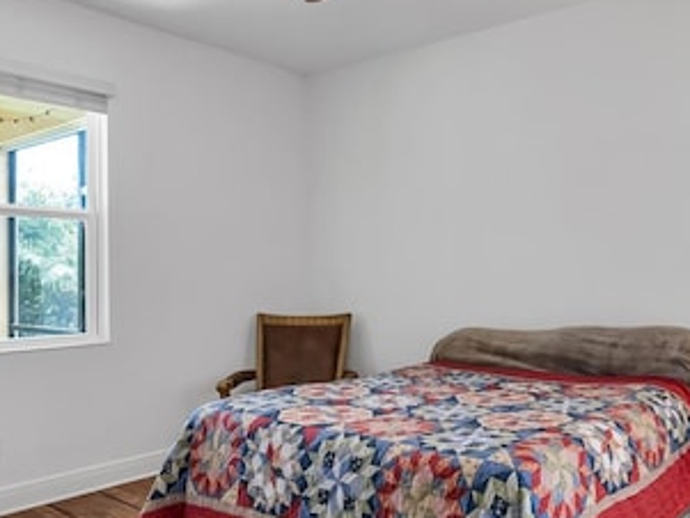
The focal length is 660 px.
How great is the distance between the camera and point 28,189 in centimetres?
389

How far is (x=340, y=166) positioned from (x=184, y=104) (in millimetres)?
1081

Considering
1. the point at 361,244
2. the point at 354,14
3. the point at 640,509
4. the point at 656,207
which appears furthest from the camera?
the point at 361,244

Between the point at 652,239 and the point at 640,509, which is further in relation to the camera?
the point at 652,239

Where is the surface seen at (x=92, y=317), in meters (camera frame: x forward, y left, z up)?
(4.03, 1.39, -0.34)

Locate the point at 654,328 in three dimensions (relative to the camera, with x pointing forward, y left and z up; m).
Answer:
(2.95, -1.48, -0.34)

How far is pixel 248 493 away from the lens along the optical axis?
7.36 feet

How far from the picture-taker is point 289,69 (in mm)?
4875

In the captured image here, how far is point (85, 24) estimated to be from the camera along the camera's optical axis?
12.8 ft

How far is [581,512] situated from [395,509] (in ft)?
1.72

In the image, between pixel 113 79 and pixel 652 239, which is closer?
pixel 652 239

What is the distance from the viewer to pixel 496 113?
382 cm

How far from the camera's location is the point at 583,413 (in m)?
2.21

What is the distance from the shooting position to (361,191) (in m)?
4.61

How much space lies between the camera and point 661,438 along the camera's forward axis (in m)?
2.24

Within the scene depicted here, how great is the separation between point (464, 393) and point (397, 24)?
226cm

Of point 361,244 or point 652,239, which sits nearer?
point 652,239

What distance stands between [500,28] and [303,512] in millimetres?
2951

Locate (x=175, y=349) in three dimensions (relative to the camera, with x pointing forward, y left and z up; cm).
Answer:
(425, 100, -56)

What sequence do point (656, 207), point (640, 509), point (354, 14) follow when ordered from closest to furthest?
point (640, 509), point (656, 207), point (354, 14)

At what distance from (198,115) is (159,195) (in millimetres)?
591

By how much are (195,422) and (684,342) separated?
2084mm

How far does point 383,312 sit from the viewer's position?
4.43 metres
